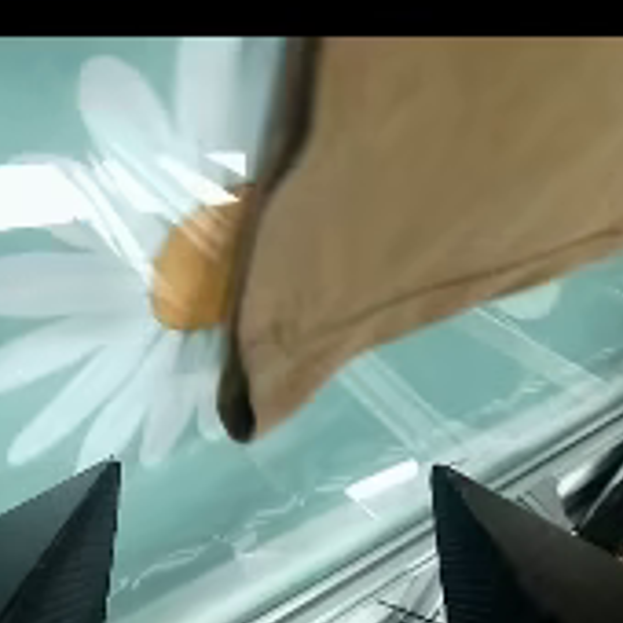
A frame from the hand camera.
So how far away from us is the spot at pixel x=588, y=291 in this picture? 0.382 m
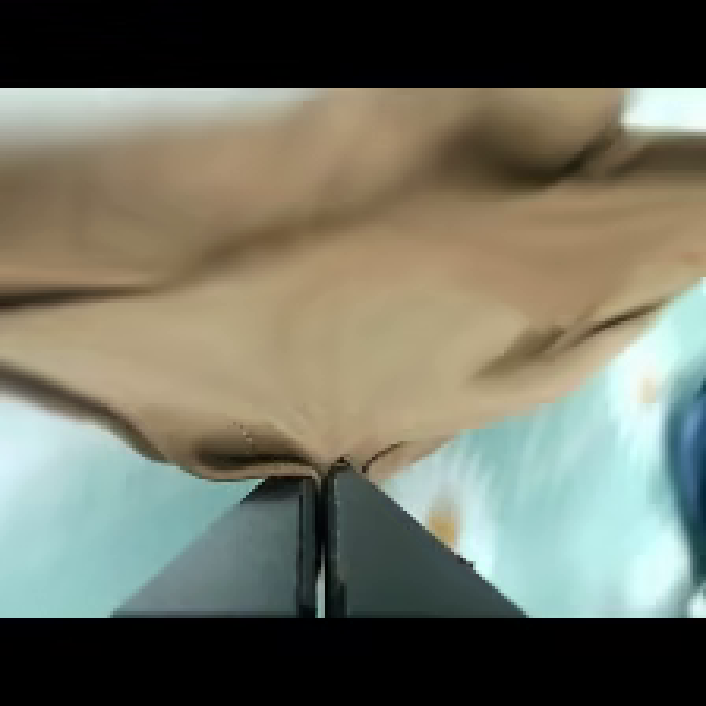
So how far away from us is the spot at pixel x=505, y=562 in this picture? 0.597 m
